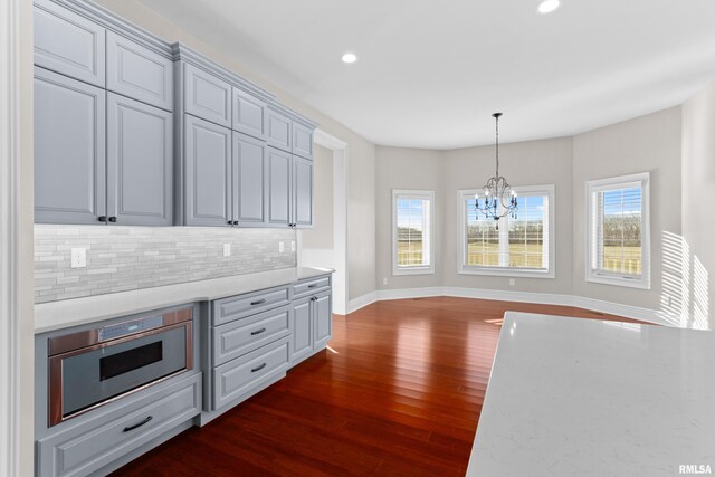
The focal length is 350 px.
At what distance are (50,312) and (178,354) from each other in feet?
2.44

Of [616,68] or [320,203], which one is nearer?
[616,68]

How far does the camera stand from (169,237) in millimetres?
2803

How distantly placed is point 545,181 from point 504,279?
1996mm

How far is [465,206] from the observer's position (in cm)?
705

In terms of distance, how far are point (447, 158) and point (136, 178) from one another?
20.0ft

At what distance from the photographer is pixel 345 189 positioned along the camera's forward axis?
5527 mm

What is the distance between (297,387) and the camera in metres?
3.10

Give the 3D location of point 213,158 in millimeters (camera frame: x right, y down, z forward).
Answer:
(-1156, -647, 2779)

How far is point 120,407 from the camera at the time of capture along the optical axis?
6.42 ft

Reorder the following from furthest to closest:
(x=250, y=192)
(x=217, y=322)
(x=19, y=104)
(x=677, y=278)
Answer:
1. (x=677, y=278)
2. (x=250, y=192)
3. (x=217, y=322)
4. (x=19, y=104)

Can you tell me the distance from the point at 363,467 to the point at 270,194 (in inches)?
96.6

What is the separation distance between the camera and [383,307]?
6121 millimetres

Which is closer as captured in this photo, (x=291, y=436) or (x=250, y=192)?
(x=291, y=436)

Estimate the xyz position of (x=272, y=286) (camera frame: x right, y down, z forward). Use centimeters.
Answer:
(-75, 42, 301)

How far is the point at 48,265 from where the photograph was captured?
2043mm

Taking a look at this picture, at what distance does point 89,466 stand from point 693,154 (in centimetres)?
662

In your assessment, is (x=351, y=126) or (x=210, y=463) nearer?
(x=210, y=463)

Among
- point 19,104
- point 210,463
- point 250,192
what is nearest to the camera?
point 19,104

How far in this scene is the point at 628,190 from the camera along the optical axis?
5.38 m

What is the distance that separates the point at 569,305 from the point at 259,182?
19.1ft

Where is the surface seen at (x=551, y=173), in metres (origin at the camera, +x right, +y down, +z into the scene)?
(3.56, -1.19, 6.34)

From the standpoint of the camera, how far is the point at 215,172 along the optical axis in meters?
2.79
